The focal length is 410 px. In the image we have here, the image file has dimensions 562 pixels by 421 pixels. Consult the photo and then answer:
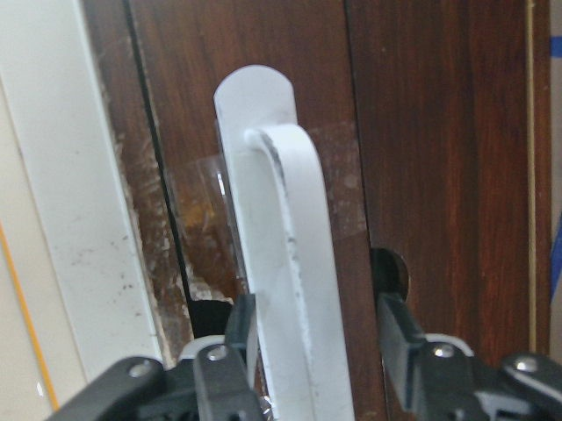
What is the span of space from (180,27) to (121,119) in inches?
1.47

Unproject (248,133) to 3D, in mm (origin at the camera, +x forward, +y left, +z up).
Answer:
(144, 14, 26)

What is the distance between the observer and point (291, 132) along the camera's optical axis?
133mm

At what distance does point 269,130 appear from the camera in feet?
0.442

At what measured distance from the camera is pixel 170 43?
0.460 ft

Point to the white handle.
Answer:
(281, 219)

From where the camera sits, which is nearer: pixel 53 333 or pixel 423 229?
pixel 53 333

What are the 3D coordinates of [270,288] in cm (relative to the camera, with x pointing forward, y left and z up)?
(15.8, 0.7, -3.1)

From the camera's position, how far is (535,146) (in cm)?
20.2

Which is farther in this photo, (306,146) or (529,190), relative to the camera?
(529,190)

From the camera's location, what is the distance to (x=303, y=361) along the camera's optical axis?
0.541 ft

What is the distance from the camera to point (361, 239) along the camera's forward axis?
18.1 centimetres

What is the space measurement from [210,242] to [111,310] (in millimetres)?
43

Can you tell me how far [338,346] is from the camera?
0.142 meters

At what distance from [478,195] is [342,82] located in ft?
0.293

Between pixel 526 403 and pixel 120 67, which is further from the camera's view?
pixel 120 67

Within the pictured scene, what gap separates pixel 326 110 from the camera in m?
0.165
